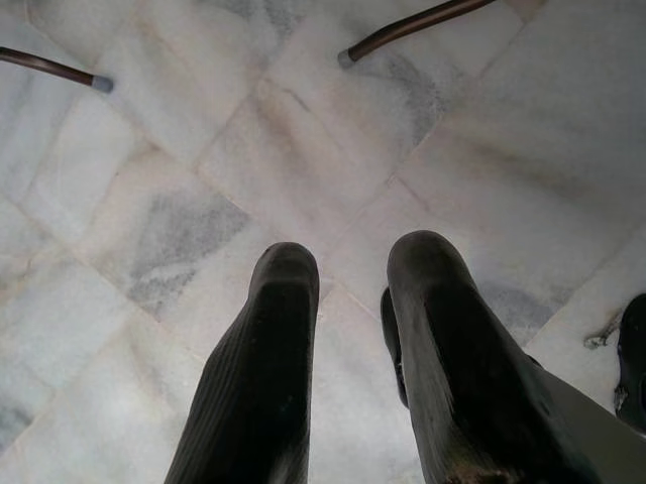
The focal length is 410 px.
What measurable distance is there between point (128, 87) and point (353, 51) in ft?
1.336

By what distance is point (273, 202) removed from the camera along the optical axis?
0.686 m

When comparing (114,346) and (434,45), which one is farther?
(114,346)

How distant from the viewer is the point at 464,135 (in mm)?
640

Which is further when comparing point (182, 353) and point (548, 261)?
point (182, 353)

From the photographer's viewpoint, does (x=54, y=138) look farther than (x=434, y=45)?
Yes

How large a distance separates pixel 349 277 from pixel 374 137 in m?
0.229

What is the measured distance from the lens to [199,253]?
27.81 inches

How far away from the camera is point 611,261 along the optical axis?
609 mm

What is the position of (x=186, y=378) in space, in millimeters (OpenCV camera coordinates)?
(-240, 238, 710)

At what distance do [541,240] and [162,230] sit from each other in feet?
2.036

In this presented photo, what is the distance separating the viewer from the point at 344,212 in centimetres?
66.6

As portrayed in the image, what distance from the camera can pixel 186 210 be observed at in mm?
711

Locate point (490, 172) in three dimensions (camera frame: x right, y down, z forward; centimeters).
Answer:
(25.4, -10.5, 63.4)

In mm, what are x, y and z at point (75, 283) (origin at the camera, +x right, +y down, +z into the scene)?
(-456, 78, 748)

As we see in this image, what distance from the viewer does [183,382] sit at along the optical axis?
0.711m

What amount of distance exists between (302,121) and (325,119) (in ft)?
0.127

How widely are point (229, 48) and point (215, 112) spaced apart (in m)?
0.112

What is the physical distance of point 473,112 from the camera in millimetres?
638

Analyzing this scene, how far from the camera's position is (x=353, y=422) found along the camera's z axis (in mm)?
663

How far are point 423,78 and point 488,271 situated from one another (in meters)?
0.321
